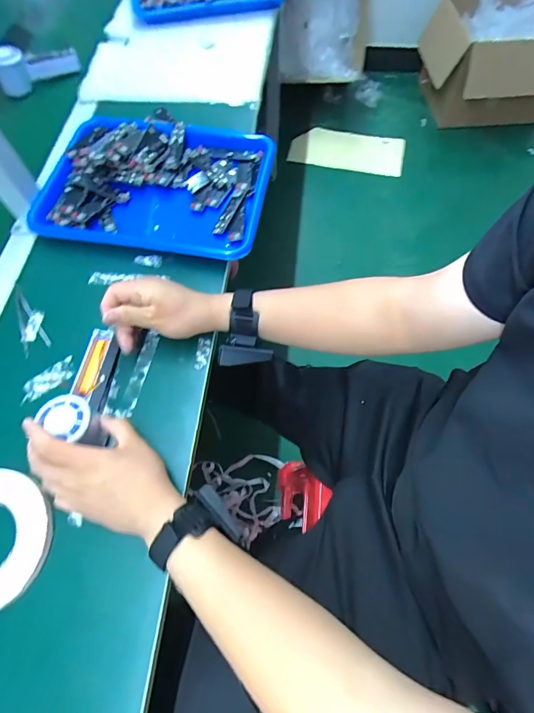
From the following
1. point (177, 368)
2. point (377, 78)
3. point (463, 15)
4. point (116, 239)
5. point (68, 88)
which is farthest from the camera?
point (377, 78)

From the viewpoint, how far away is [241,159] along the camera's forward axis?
1.982ft

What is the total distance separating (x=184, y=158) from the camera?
58.9 centimetres

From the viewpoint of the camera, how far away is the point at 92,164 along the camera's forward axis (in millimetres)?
567

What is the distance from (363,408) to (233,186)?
393 mm

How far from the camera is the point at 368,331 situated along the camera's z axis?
0.423 m

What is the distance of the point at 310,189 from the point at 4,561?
157.3 cm

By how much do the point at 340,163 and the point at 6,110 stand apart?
1.466 m

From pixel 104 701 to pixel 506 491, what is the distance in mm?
405

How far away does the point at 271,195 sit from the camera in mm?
1577

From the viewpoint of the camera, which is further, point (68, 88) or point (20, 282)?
point (68, 88)

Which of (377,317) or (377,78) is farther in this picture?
(377,78)

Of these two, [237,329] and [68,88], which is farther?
[68,88]

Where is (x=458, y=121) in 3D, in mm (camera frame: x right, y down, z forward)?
(796, -977, 1554)

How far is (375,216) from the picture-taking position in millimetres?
1549

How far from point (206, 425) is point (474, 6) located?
6.345 feet

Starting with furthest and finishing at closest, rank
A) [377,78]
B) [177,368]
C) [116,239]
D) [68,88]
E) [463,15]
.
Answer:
[377,78] > [463,15] > [68,88] > [116,239] > [177,368]

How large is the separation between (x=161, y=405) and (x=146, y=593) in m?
0.199

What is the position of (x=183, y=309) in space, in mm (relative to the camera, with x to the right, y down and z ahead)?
(-95, -54, 428)

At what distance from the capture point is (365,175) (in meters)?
1.581

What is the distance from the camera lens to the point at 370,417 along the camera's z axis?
1.730 feet

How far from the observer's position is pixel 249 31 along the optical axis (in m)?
0.764

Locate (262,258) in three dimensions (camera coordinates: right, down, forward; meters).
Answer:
(-0.021, -0.413, 1.573)
